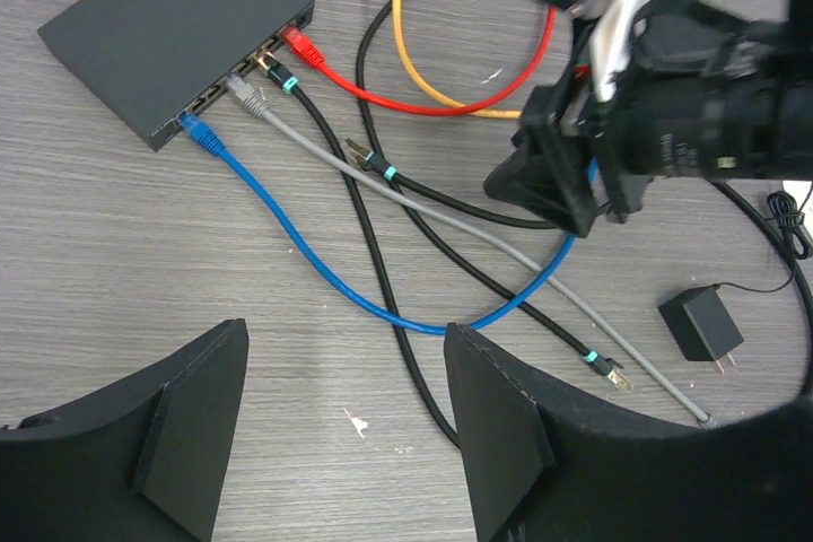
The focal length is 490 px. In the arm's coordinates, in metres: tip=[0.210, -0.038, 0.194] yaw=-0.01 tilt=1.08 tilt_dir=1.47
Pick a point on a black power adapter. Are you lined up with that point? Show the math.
Black power adapter: pixel (707, 335)
Where the gripper would land if it went straight down: (296, 352)
Gap right in the picture: about 0.305 m
Gap up in the picture: about 0.014 m
Picture right, in the arm's axes = (cos(yaw), sin(yaw)) = (cos(-0.01), sin(-0.01)) = (1.000, -0.010)
Picture up, in the arm's axes = (-sin(yaw), cos(yaw)) = (0.010, 1.000)
Move = gap right * picture right + gap up * picture up = 0.305 * (1.000, -0.010) + 0.014 * (0.010, 1.000) = (0.305, 0.011) m
New position = tip + move = (0.210, -0.038) + (0.305, 0.011) = (0.515, -0.027) m
Distance to move = sqrt(0.305^2 + 0.011^2) = 0.305 m
Lined up (within 0.02 m)? 0.305 >= 0.02, so no
